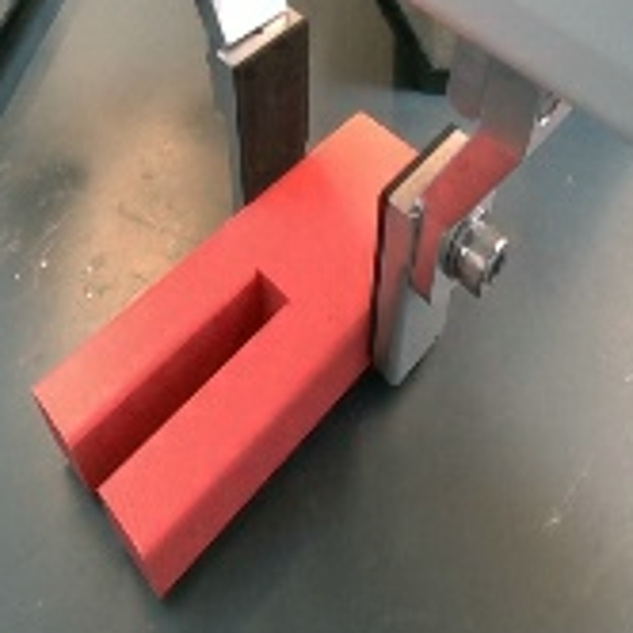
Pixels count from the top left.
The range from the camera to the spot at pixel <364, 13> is 23.1 centimetres.
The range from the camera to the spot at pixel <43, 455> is 13.2 centimetres.
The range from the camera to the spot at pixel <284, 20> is 13.5 centimetres.
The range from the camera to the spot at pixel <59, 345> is 14.9 centimetres.
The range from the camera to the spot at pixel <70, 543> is 12.1 centimetres.
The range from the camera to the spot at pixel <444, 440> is 13.4 centimetres.
